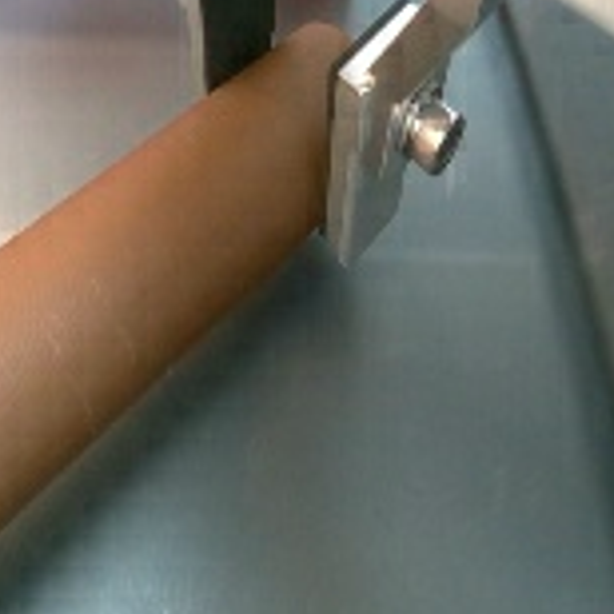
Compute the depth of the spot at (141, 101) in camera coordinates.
It's roughly 18.0 centimetres from the lens.
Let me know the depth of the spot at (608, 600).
13.0 centimetres from the camera.
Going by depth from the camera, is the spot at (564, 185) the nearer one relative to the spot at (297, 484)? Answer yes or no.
No.
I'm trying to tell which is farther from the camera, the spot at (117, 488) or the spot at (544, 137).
The spot at (544, 137) is further.
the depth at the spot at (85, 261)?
10.7 centimetres from the camera.
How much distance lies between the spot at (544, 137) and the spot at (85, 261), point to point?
About 13.5 centimetres, straight-line.
